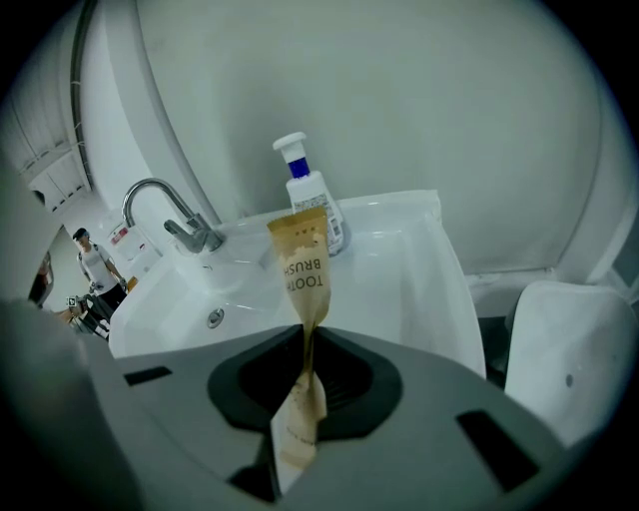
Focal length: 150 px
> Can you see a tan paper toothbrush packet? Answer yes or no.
Yes
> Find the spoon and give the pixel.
Not found
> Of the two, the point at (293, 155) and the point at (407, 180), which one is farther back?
point at (407, 180)
